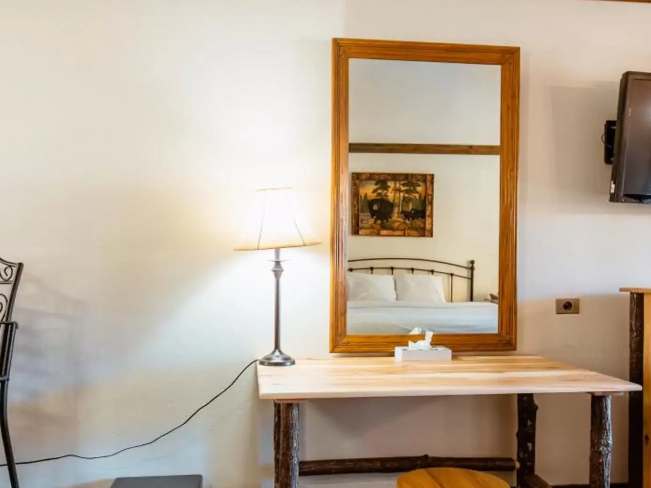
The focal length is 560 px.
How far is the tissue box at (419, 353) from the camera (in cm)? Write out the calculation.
Endpoints: (394, 354), (452, 352)
Real size ~ 23.5 cm
Apparent size = sqrt((452 - 394)**2 + (354 - 352)**2) = 58 px
Distance = focal length * real size / apparent size = 560 * 23.5 / 58 = 226.9 cm
